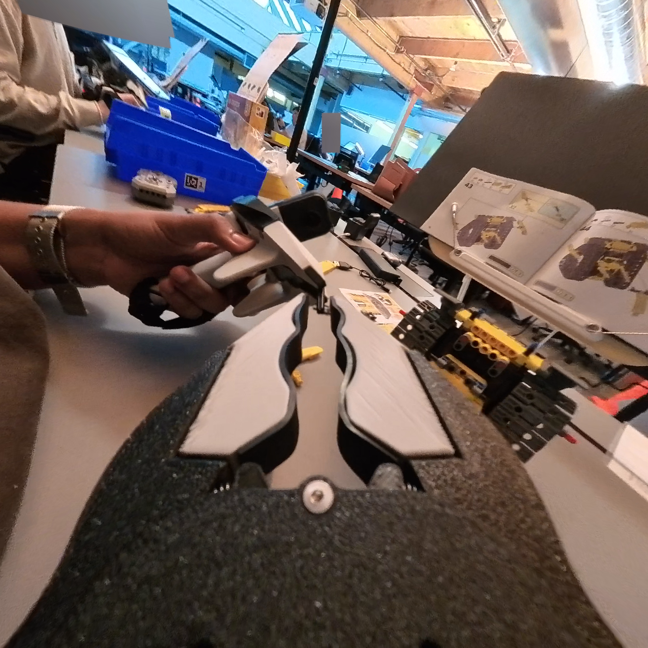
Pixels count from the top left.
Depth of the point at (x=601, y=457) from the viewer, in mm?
370 millimetres
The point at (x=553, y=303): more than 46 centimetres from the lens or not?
No
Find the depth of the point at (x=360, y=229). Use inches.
31.5 inches
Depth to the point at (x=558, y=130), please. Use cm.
39.7 centimetres
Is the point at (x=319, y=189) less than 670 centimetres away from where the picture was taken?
Yes
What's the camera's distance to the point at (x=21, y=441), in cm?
13.8 centimetres
